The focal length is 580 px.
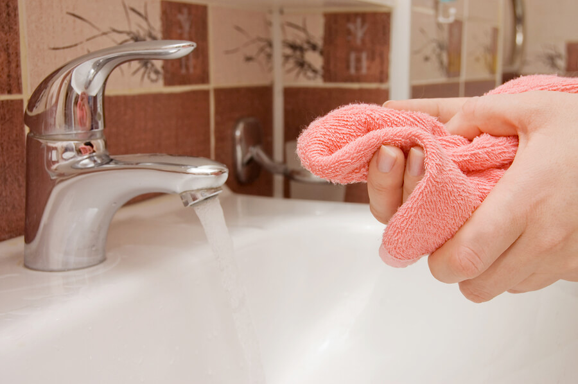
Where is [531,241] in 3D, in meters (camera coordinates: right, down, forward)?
(0.14, 0.03, 0.33)

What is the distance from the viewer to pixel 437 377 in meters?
0.50

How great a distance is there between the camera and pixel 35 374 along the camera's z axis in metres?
0.35

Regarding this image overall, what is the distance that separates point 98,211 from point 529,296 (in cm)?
38

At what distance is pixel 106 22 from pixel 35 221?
22cm

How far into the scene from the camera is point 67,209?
445 millimetres

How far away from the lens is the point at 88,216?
45 centimetres

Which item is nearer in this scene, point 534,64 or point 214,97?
point 214,97

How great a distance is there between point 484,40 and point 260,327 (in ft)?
2.26

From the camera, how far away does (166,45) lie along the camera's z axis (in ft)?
1.31

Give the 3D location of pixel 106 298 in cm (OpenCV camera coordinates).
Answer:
(-13, 8, 42)

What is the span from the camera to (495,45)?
3.32 ft

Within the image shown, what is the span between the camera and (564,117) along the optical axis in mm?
329

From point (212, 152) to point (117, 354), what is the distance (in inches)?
14.7

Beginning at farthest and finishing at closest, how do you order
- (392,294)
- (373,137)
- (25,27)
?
(392,294) > (25,27) > (373,137)

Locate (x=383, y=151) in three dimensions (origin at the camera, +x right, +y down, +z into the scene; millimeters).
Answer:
(50, -22, 310)

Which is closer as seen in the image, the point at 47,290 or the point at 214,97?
the point at 47,290

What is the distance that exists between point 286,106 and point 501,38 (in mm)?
422

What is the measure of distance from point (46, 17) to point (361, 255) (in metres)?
0.37

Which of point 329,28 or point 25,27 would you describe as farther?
point 329,28

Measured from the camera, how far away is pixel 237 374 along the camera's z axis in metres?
0.50

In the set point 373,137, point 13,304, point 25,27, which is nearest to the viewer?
point 373,137

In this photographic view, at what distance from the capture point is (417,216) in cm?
31
